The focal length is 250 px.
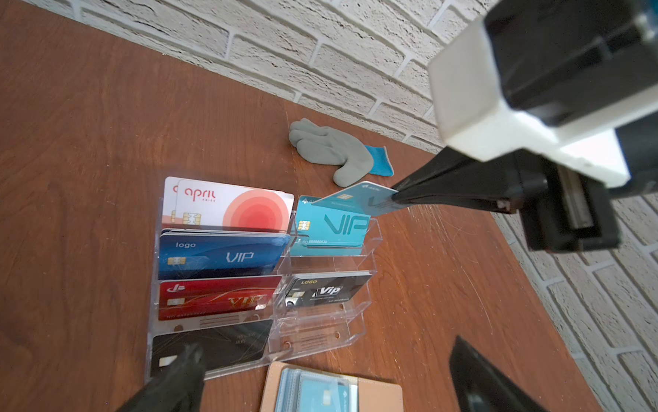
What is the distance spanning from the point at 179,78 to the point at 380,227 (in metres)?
0.38

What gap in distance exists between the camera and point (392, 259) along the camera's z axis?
0.40m

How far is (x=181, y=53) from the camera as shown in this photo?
1.314ft

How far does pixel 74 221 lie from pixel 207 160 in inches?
5.63

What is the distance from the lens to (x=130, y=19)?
0.36 m

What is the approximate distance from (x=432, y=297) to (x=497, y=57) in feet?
1.31

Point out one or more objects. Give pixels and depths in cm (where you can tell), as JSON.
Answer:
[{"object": "clear acrylic stand", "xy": [318, 335]}, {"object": "shelved teal cards", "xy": [333, 230], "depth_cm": 24.9}, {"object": "teal credit card", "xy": [359, 200]}]

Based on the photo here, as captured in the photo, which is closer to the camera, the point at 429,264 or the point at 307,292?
the point at 307,292

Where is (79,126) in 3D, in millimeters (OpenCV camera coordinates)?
(-268, -80, 269)

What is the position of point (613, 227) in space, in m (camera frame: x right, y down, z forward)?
(0.118, 0.008, 0.103)

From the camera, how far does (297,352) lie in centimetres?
25.4

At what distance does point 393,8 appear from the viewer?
1.376 feet

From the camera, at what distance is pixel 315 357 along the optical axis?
10.43 inches

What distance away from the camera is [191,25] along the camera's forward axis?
0.38 m

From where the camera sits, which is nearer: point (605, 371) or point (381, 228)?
point (381, 228)

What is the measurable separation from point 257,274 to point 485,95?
0.21 m

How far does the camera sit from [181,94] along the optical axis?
363 millimetres

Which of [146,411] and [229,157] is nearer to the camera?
[146,411]
